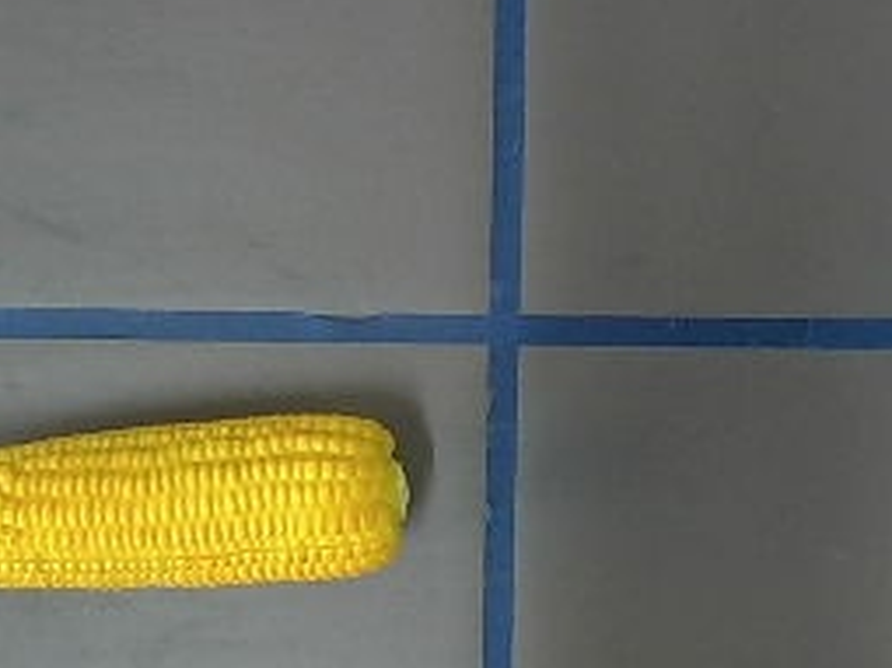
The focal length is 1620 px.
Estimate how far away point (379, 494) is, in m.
0.487
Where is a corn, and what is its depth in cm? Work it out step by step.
Position in the image: (117, 505)
Edge pixels: (103, 433), (112, 590)
Size in pixels = √((112 − 103)² + (590 − 433)²) = 157 px
Real size ≈ 4.8 cm
Distance = focal length × real size / size in pixels = 1620 × 4.8 / 157 = 49.5 cm
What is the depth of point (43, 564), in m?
0.486
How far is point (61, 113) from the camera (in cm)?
51.1
